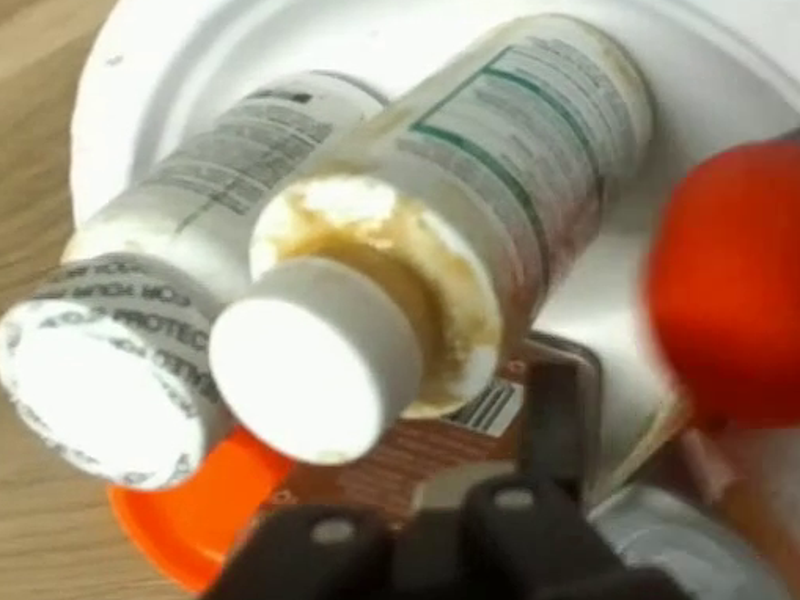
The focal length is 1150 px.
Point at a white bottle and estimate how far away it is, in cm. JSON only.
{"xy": [431, 223], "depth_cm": 15.7}
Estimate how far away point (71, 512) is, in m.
0.369
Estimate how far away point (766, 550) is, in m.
0.186
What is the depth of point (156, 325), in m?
0.180
